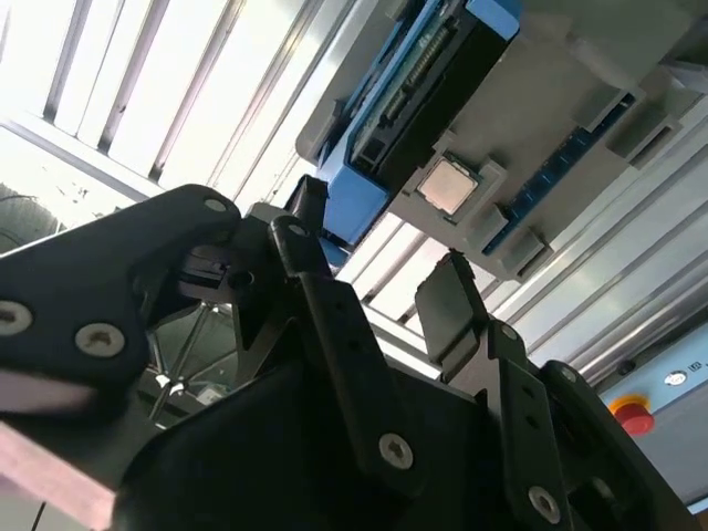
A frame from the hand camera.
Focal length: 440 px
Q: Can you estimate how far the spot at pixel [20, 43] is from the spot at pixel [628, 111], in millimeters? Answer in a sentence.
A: The distance of the spot at pixel [628, 111] from the spot at pixel [20, 43] is about 394 mm.
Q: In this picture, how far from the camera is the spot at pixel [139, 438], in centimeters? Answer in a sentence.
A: From the lens, the spot at pixel [139, 438] is about 6.1 cm away.
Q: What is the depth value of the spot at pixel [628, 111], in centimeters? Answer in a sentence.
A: Relative to the camera, the spot at pixel [628, 111] sits at a depth of 26.6 cm.
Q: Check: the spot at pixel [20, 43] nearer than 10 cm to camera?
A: No.
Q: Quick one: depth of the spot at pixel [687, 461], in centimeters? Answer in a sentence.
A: Along the camera's viewing axis, the spot at pixel [687, 461] is 44.5 cm out.
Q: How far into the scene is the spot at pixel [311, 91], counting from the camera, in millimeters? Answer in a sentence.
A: Seen from the camera, the spot at pixel [311, 91] lies at a depth of 299 mm.
